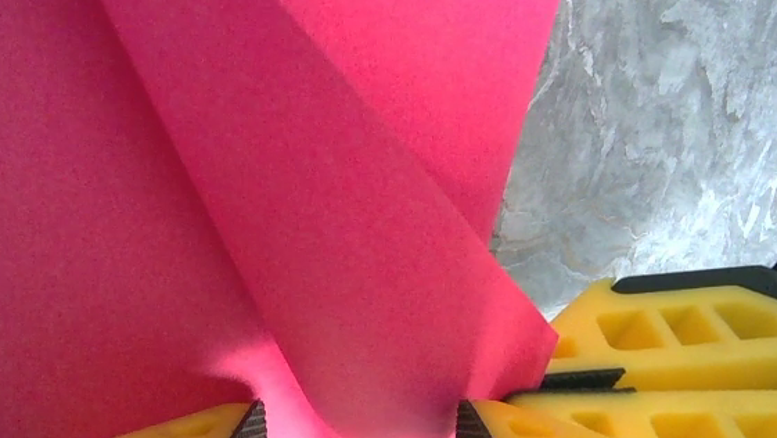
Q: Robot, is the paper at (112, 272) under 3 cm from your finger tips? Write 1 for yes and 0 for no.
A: 0
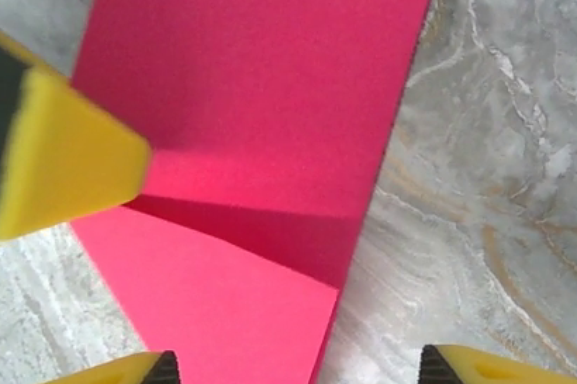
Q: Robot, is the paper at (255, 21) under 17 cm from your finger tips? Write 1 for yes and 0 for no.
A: 1
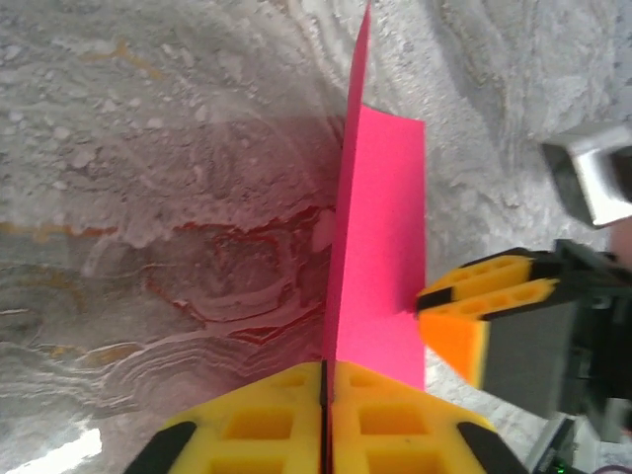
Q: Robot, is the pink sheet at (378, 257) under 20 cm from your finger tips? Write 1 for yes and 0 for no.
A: 1
